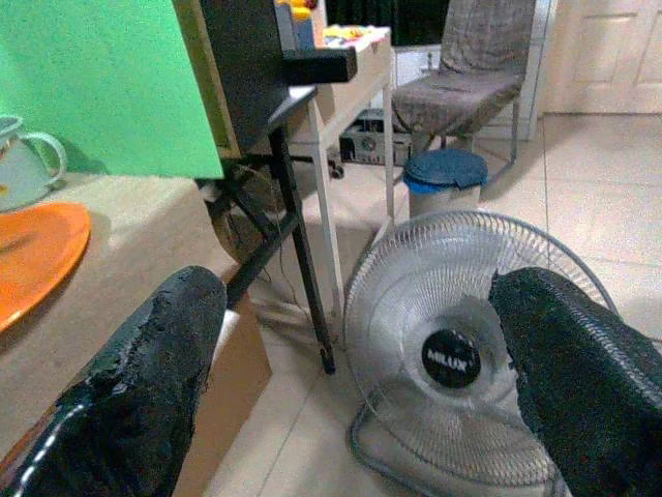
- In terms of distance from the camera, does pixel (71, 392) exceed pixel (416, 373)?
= No
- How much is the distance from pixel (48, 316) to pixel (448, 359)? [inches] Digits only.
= 19.2
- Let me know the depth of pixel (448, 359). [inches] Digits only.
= 23.4
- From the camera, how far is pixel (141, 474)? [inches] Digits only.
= 2.5
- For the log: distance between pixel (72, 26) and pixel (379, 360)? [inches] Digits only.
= 23.4
